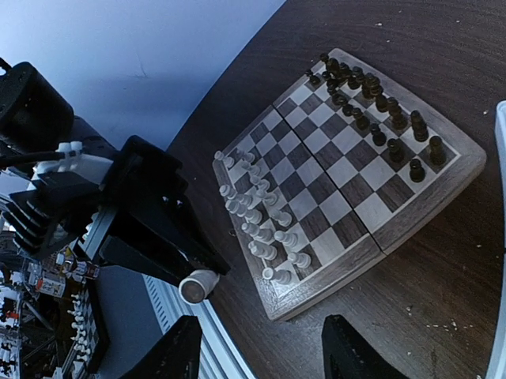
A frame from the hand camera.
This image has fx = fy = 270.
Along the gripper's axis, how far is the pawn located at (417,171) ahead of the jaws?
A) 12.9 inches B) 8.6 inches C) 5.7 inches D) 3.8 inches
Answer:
C
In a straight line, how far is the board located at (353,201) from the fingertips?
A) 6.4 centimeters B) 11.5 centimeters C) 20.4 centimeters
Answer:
C
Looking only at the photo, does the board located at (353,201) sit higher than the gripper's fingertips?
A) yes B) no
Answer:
A
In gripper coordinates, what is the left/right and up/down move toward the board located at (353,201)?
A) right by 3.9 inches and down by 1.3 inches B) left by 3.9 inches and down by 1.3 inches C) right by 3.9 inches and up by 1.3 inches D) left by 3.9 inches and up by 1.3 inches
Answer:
A
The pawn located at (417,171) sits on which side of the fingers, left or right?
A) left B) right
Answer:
B
